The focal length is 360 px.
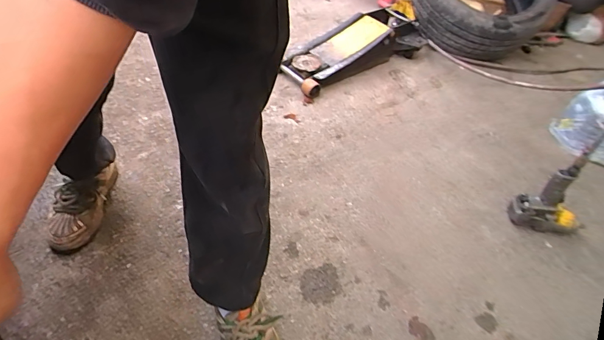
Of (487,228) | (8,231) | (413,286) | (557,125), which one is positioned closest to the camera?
(8,231)

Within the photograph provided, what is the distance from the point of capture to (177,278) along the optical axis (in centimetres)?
81.1

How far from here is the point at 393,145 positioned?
1233 millimetres

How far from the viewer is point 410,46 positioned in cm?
172.8

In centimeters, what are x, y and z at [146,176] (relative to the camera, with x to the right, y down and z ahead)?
(-43.8, 1.8, 102.0)

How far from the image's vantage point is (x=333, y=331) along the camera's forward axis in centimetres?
75.5

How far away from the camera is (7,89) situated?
0.730 feet

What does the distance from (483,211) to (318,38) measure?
1162 mm

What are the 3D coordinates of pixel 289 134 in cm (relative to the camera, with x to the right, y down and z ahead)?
(-4.2, -11.9, 123.0)

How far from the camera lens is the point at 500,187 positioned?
110.6 centimetres

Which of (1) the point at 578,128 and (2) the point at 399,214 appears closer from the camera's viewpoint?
(2) the point at 399,214

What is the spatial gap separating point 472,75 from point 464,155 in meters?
0.516

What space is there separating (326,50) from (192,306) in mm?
1170

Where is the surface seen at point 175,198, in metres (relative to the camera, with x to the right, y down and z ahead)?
(-0.343, 0.078, 0.978)

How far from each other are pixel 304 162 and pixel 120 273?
582 mm

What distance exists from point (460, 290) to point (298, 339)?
39.6 cm

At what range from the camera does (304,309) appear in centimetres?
78.7

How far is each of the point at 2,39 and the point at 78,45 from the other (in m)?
0.044

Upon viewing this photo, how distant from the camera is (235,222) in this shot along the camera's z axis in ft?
1.566

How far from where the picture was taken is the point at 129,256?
84.5 centimetres

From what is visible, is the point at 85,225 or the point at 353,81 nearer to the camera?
the point at 85,225

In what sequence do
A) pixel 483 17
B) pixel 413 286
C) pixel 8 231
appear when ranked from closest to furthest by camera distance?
pixel 8 231, pixel 413 286, pixel 483 17

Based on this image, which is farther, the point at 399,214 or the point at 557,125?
the point at 557,125
